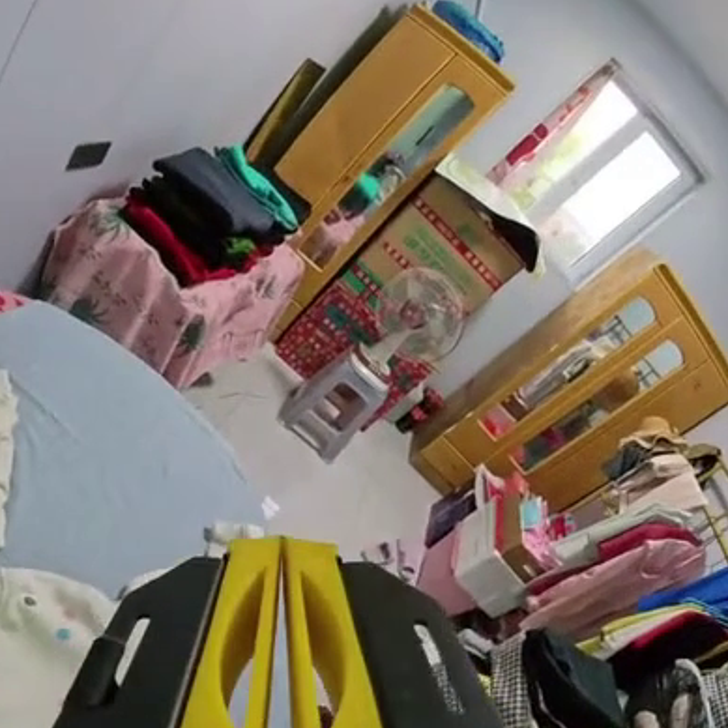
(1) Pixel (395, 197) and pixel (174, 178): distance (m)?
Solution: 1.64 metres.
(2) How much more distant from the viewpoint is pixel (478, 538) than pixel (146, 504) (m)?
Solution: 1.79 metres.
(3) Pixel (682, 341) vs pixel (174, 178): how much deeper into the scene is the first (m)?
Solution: 1.34 metres.
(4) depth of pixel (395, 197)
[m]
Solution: 3.20 metres.
